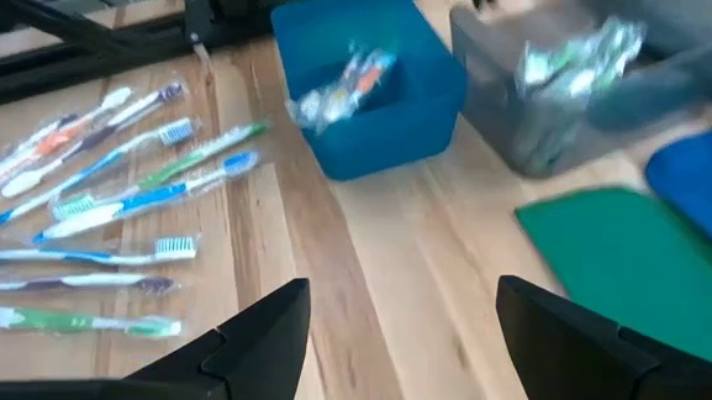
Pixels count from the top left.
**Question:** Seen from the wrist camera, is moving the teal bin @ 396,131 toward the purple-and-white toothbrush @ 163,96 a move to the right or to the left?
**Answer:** left

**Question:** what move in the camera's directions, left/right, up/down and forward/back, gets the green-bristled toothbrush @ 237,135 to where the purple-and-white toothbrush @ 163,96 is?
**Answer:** 9.3 centimeters left, 5.0 centimeters up, 4.4 centimeters forward

